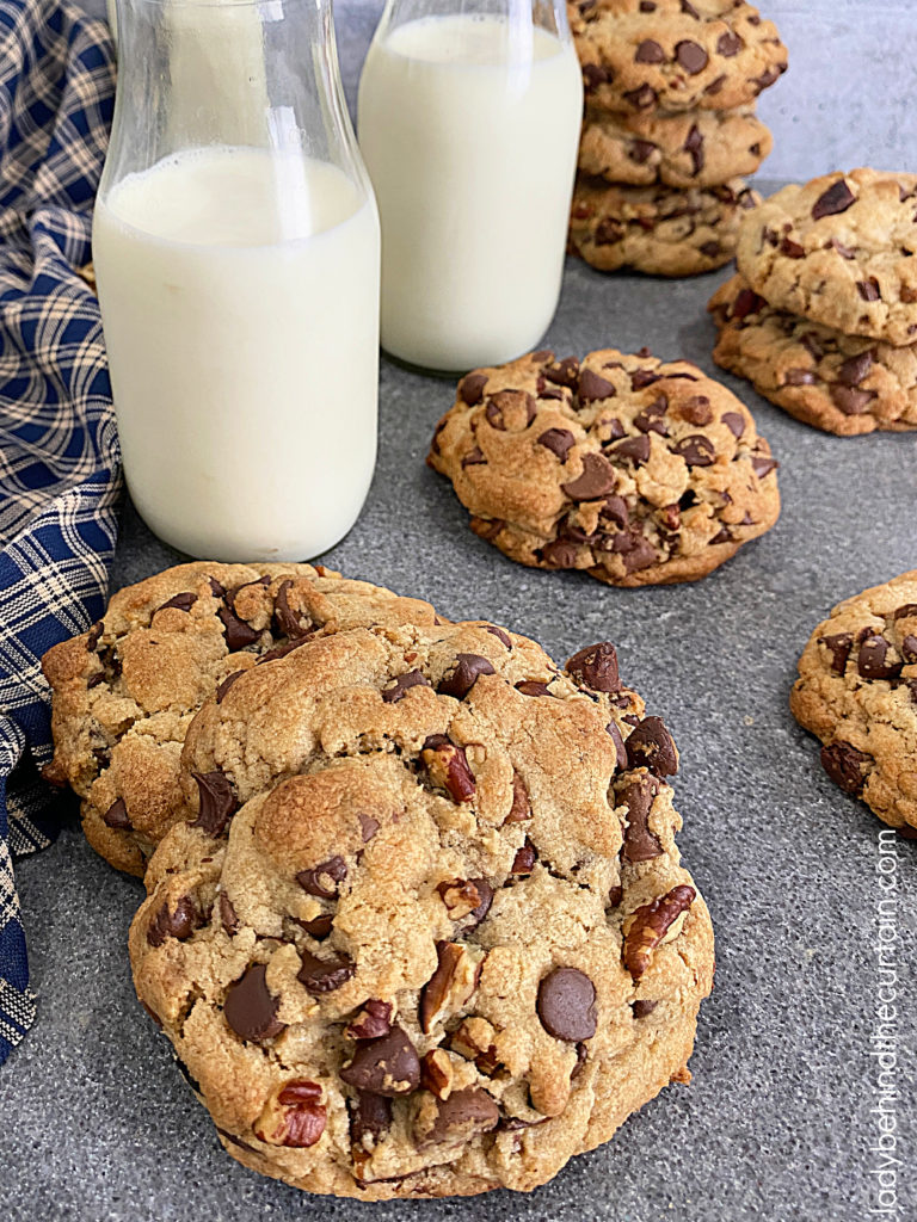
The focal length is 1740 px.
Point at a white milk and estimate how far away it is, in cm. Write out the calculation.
Position in the image: (244, 350)
Opposite edges: (225, 148), (262, 559)
Span in the image = sqrt((262 - 225)**2 + (559 - 148)**2) = 413 px
Actual span ~ 9.0 cm
Depth = focal length * actual span / span in the image = 1740 * 9.0 / 413 = 37.9 cm
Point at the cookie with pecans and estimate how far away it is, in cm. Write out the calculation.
Position in the image: (428, 912)
Opposite edges: (330, 1190), (521, 639)
Span in the image = sqrt((521 - 330)**2 + (1190 - 639)**2) = 583 px
Actual span ~ 10.2 cm
Depth = focal length * actual span / span in the image = 1740 * 10.2 / 583 = 30.4 cm
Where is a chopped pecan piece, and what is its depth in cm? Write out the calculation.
Position in the image: (653, 926)
Opposite edges: (625, 966), (683, 883)
Span in the image = sqrt((683 - 625)**2 + (966 - 883)**2) = 101 px
Actual span ~ 1.8 cm
Depth = focal length * actual span / span in the image = 1740 * 1.8 / 101 = 31.0 cm
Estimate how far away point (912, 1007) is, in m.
0.338
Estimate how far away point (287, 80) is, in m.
0.359
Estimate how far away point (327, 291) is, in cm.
37.3
